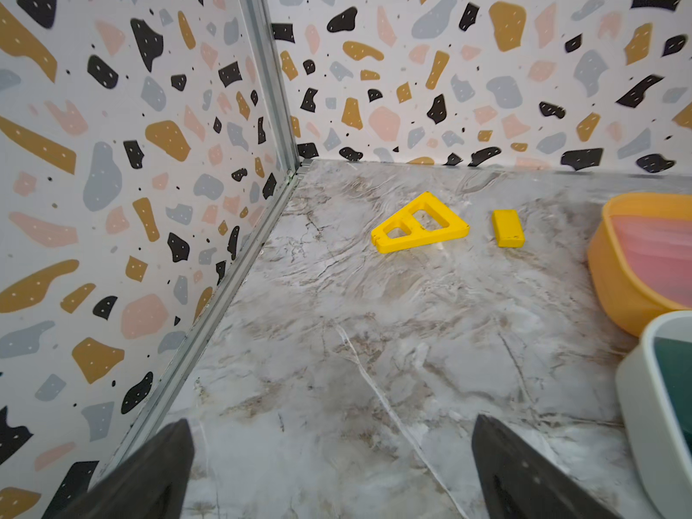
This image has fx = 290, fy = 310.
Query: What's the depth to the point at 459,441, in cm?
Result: about 26.0 cm
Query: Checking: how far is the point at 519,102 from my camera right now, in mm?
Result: about 482 mm
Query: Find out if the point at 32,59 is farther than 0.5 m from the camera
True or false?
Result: false
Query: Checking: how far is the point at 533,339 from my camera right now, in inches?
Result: about 12.5 in
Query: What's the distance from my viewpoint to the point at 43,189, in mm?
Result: about 239 mm
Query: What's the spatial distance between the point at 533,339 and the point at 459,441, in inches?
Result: about 5.3 in
